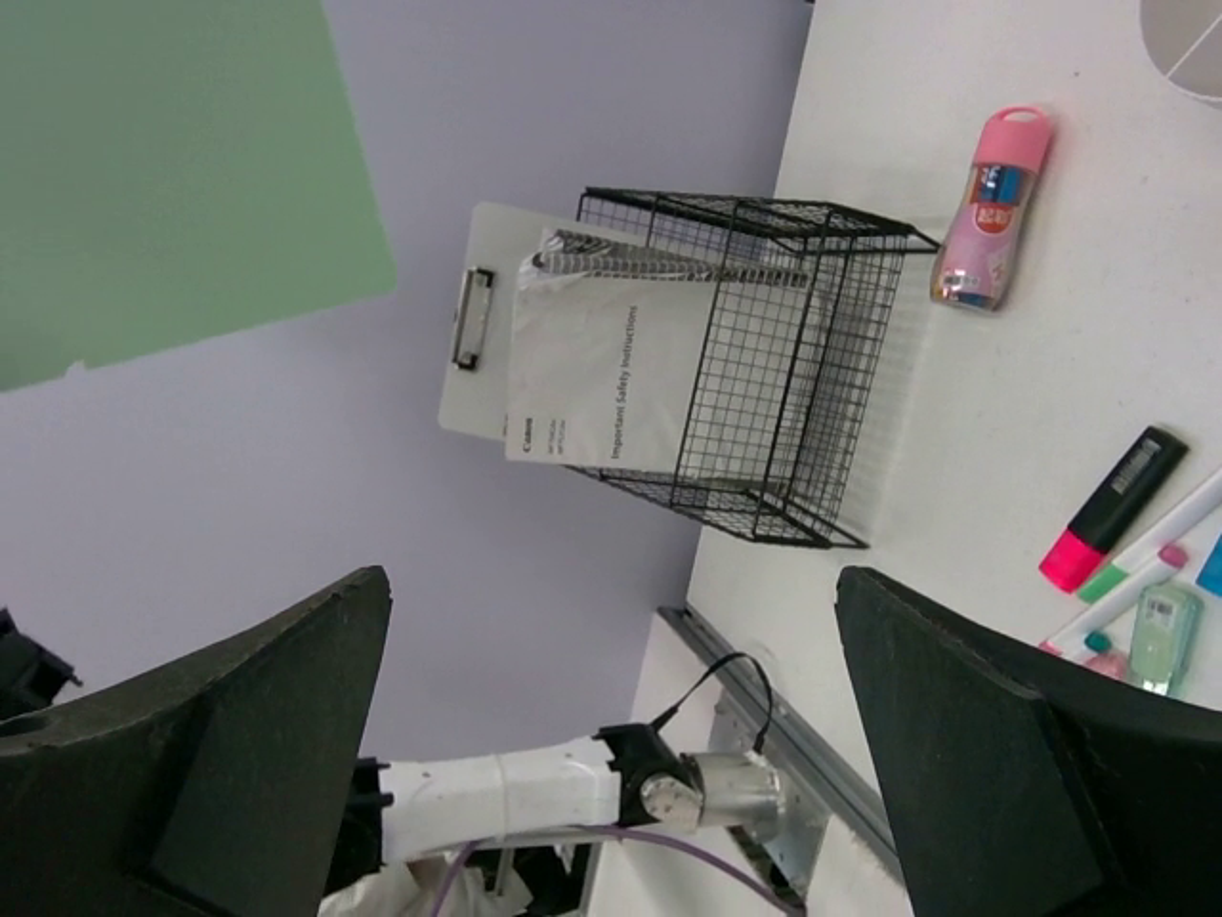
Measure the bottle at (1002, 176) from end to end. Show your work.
Actual span ~ 13.2 cm
Endpoints: (960, 305), (1026, 107)
Span in pixels = sqrt((1026 - 960)**2 + (305 - 107)**2) = 209 px
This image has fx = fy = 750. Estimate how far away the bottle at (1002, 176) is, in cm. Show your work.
Depth = focal length * actual span / span in pixels = 750 * 13.2 / 209 = 47.4 cm
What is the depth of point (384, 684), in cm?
87.6
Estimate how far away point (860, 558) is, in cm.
62.8
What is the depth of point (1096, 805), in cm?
6.8
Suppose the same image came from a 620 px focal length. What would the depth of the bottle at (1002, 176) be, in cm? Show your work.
Depth = focal length * actual span / span in pixels = 620 * 13.2 / 209 = 39.2 cm
